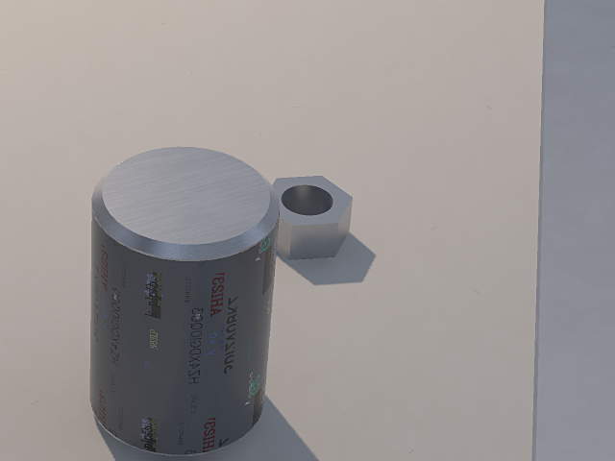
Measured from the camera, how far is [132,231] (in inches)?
29.57

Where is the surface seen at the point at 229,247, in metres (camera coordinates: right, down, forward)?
(-0.030, 0.006, 0.751)

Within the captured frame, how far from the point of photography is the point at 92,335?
0.80 metres

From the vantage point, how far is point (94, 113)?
3.323ft

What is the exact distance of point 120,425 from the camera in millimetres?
806

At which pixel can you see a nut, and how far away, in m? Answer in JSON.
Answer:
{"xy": [311, 217], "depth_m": 0.919}

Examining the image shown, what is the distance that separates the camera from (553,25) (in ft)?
9.47

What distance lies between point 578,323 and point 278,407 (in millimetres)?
1524

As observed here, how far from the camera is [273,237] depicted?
77.1 centimetres

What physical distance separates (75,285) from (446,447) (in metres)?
0.19

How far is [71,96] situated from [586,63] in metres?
1.86

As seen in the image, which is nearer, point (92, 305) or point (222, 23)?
point (92, 305)

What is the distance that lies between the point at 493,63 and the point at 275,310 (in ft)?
0.84

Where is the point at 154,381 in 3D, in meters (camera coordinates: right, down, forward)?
(-0.061, 0.060, 0.784)

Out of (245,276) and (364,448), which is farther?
(364,448)

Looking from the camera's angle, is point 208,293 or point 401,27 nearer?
point 208,293

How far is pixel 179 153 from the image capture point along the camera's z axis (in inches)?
31.33

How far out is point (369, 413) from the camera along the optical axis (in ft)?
2.77
